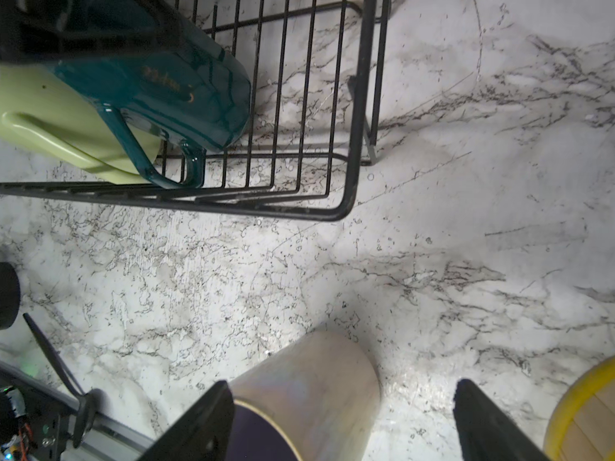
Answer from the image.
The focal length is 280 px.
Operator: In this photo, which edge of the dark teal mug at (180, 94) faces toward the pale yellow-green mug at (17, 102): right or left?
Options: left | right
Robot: left
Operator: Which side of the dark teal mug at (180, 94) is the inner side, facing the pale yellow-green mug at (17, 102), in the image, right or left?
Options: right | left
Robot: left
